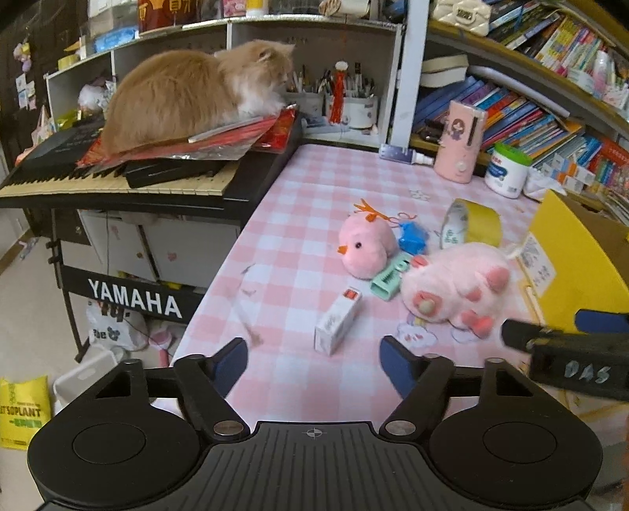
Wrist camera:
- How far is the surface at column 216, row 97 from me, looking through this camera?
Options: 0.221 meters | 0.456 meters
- 0.456 meters
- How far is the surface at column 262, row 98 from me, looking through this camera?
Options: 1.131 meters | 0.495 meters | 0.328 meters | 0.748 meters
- 0.495 meters
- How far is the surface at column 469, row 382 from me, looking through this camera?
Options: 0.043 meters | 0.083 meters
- 0.083 meters
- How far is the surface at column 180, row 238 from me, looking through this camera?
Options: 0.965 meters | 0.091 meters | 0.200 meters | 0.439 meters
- 0.965 meters
